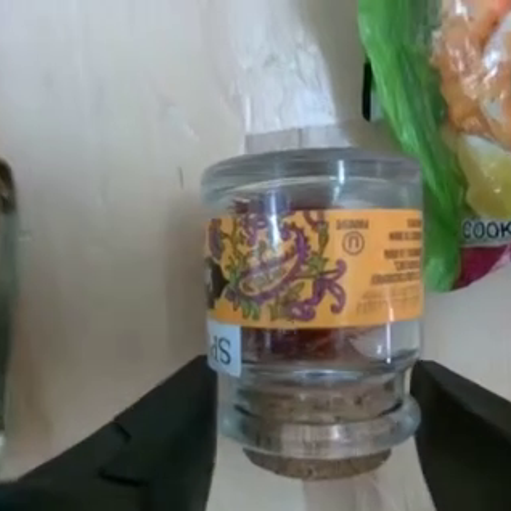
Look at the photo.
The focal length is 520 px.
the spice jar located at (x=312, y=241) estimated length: 5 centimetres.
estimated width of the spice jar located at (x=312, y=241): 4 centimetres.
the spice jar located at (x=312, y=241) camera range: 8 centimetres.
